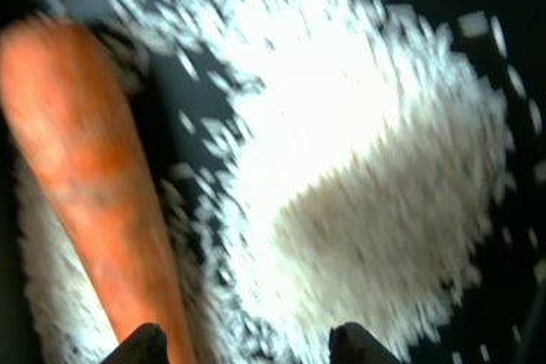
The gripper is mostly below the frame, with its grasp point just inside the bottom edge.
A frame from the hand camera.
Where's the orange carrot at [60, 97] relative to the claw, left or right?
My answer: left.

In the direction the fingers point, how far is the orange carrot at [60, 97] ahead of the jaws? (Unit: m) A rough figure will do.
Something like 0.04 metres.

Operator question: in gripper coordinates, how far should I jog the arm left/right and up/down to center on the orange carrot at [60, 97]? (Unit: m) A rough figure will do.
It's 0.04 metres left and 0.04 metres up.

